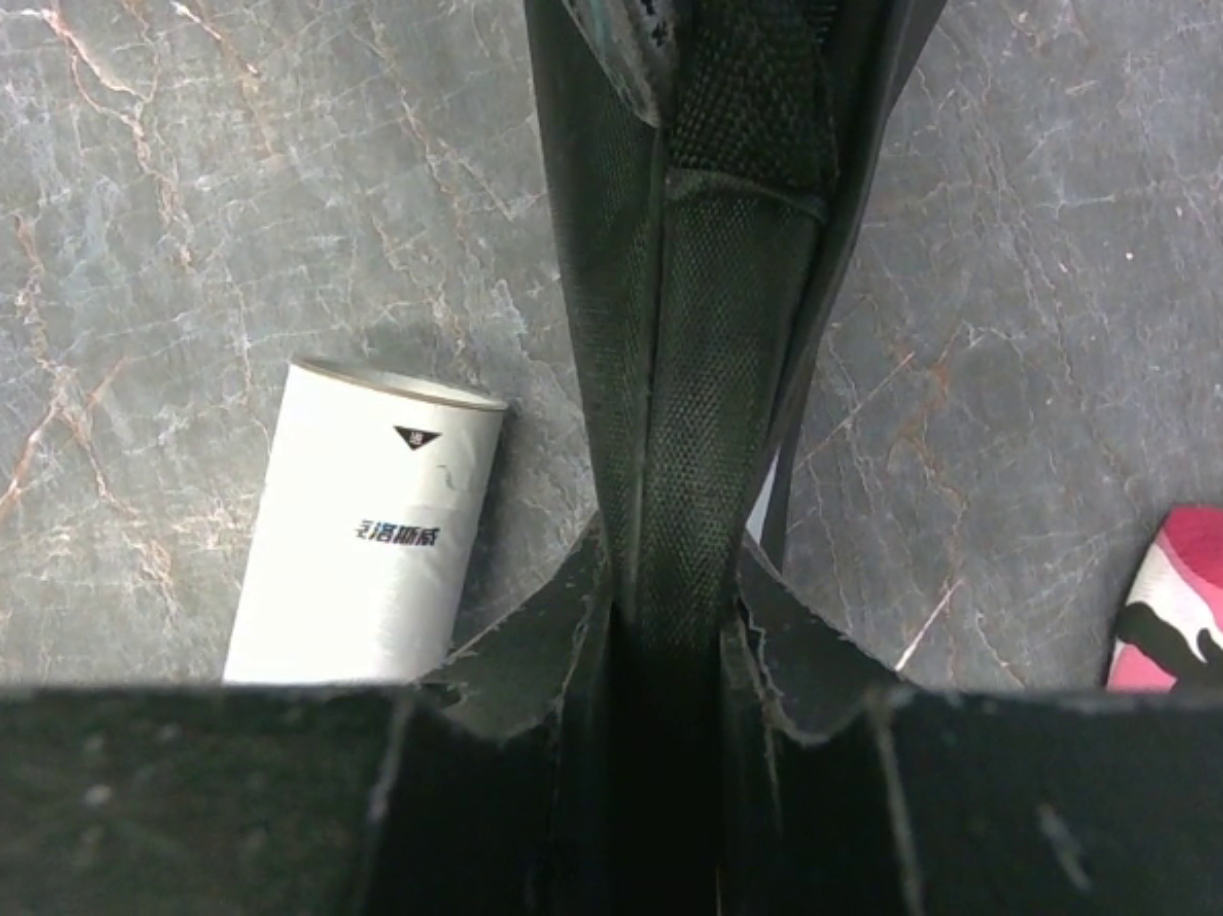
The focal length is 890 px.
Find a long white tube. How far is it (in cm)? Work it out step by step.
Location: (388, 437)
Endpoints: (258, 516), (465, 561)
Apparent size = √((465 − 258)² + (561 − 516)²) = 212 px
Real size ≈ 6.1 cm
Distance from the camera = focal length × real size / apparent size = 890 × 6.1 / 212 = 25.6 cm
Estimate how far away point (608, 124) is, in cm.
9.7
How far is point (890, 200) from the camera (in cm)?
32.4
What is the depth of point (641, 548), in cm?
9.9
